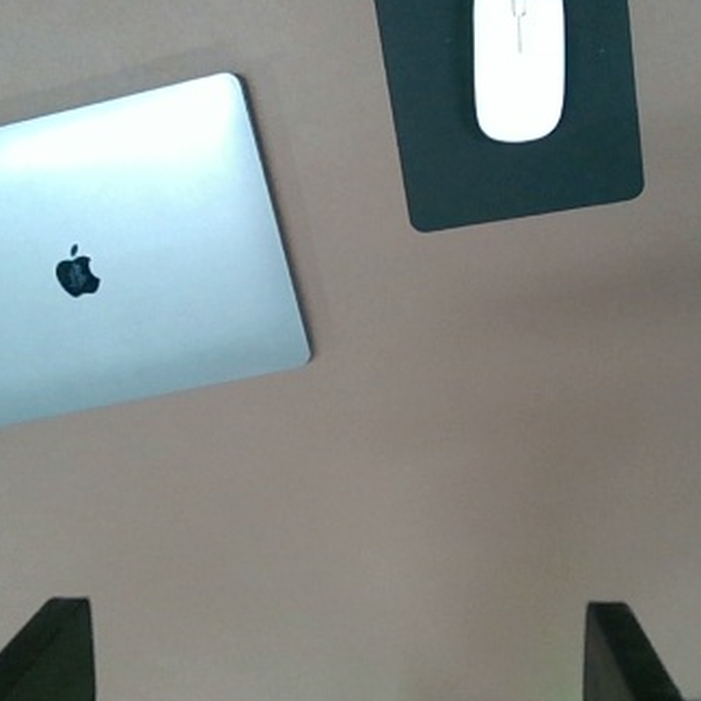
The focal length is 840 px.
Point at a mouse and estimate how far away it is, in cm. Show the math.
Position in the image: (520, 11)
Edge pixels: (475, 50), (564, 50)
Apparent size = 564 - 475 = 89 px
True size ≈ 5.7 cm
Distance from the camera = focal length · true size / apparent size = 840 · 5.7 / 89 = 53.8 cm
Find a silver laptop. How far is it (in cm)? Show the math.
Position in the image: (74, 259)
Edge pixels: (35, 118), (104, 403)
Apparent size = √((104 - 35)² + (403 - 118)²) = 293 px
True size ≈ 21.2 cm
Distance from the camera = focal length · true size / apparent size = 840 · 21.2 / 293 = 60.8 cm
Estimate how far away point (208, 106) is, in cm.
56.5
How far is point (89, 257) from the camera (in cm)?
59.9
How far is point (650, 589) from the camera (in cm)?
67.3
